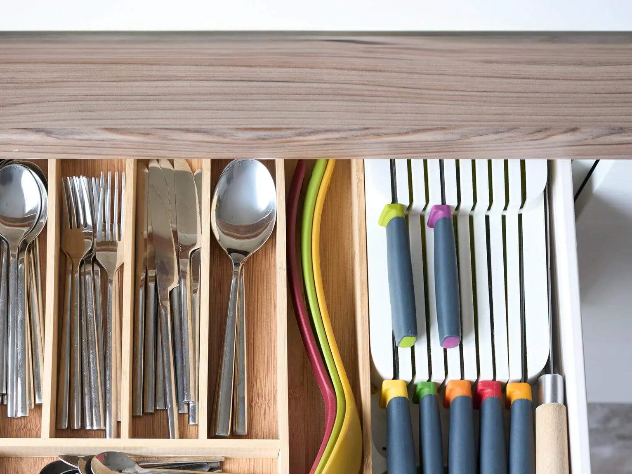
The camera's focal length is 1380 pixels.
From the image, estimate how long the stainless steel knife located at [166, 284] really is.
approx. 21.3 centimetres
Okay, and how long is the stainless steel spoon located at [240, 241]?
approx. 21.6 centimetres
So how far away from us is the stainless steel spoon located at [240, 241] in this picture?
approx. 109.1 centimetres
